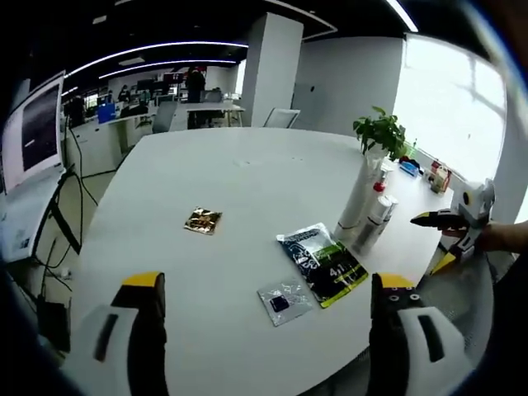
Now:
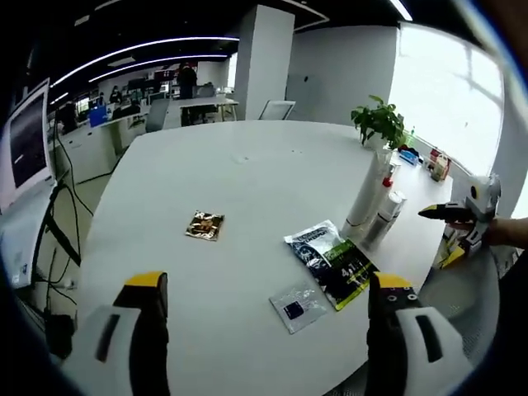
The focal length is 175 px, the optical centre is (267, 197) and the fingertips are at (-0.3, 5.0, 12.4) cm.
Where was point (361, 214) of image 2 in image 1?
[353, 217]
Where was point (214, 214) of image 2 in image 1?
[212, 210]
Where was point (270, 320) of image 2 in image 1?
[257, 312]
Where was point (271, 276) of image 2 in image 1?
[261, 271]
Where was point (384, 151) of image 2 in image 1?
[375, 157]
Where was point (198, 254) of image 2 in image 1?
[195, 247]
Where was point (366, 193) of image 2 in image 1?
[357, 197]
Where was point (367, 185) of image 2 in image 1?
[358, 189]
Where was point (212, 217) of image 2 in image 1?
[210, 213]
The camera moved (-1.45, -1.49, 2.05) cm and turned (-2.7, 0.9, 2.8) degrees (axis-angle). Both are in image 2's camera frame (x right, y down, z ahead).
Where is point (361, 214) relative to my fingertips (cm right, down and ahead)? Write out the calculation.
In image 1: (353, 217)
Lens distortion: too large to triangulate
Estimated depth ≈ 29.2 cm
Right of the camera ≈ 17.6 cm
Down from the camera ≈ 3.2 cm
From the fingertips = (right, down, depth) - fingertips = (17.6, 3.2, 29.2) - (-0.3, 5.0, 12.4) = (17.9, -1.8, 16.8) cm
Between the fingers? no
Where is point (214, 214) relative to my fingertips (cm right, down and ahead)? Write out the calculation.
In image 1: (212, 210)
Lens distortion: small
Without the rotation = (212, 210) rotated by (2.7, -0.9, -2.8) degrees = (210, 205)
Disparity in y = 205 - 214 = -9 px, too small to triangulate
Estimated depth ≈ 34.6 cm
Right of the camera ≈ -11.0 cm
Down from the camera ≈ 3.4 cm
From the fingertips = (right, down, depth) - fingertips = (-11.0, 3.4, 34.6) - (-0.3, 5.0, 12.4) = (-10.7, -1.6, 22.2) cm
Between the fingers? no
